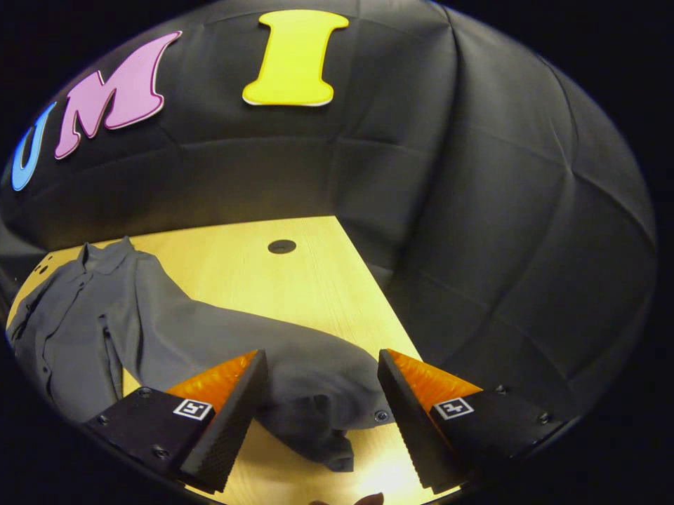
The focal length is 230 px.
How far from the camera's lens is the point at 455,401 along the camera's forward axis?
0.065m

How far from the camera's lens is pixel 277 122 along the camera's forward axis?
0.352m

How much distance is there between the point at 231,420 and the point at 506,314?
18.23 inches

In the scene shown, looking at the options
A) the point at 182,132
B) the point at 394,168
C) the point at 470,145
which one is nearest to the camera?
the point at 182,132

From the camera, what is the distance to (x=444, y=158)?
0.430m

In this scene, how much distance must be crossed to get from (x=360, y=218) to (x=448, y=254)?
228 millimetres

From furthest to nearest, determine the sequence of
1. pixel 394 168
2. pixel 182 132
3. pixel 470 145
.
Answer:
1. pixel 394 168
2. pixel 470 145
3. pixel 182 132

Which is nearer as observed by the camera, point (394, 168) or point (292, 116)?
point (292, 116)

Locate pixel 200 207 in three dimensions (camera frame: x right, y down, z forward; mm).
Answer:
(-305, -119, 432)

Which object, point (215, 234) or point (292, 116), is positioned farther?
point (215, 234)

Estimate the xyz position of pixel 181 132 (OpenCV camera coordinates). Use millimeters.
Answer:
(-291, -267, 296)

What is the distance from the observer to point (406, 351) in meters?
0.211

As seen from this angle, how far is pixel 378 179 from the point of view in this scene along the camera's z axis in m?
0.489

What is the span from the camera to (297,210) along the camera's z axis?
20.07 inches

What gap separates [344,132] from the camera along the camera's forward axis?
15.85 inches

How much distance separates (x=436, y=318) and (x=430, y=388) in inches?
16.21

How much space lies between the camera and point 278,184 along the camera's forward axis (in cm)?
45.2

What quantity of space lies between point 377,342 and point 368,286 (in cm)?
10.3

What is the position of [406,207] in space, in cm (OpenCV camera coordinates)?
(17.0, -12.3, 52.3)

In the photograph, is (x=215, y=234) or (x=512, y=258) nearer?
(x=512, y=258)

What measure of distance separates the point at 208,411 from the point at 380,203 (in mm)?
529

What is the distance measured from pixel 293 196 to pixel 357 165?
161 mm

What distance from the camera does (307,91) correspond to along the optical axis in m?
0.317
